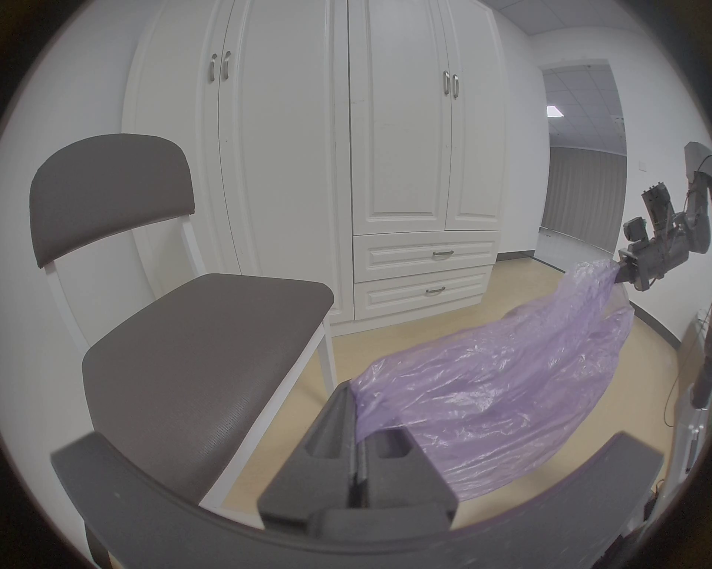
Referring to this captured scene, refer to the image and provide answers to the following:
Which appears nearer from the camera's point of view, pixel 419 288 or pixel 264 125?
pixel 264 125

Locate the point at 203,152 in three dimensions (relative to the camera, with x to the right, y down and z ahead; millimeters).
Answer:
(-454, -395, 403)

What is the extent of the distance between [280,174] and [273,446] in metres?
0.793

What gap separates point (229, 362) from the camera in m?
0.170

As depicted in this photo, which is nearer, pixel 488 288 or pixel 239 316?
pixel 239 316

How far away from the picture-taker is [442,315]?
963mm

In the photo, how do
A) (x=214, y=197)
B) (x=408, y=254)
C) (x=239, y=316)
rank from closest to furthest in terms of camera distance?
(x=239, y=316), (x=214, y=197), (x=408, y=254)

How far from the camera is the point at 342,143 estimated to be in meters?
0.509

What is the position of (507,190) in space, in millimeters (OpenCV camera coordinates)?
(751, -473, 738)

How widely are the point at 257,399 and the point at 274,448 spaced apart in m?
0.460

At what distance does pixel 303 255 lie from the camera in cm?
64.0

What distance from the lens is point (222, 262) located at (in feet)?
1.861

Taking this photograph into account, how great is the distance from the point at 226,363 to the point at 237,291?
0.181 metres

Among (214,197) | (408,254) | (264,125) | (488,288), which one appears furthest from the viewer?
(488,288)

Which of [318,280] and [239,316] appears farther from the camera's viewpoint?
[318,280]

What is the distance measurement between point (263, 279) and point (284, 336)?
194 millimetres

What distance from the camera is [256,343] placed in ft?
0.654

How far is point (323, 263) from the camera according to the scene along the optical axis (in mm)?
670

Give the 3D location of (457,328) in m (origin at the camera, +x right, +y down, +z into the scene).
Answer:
(0.498, 0.210, 0.868)

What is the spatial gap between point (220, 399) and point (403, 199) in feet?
2.348

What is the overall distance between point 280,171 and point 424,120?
0.527 m

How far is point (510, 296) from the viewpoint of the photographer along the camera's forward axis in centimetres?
109.7

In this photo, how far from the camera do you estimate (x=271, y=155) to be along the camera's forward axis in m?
0.473
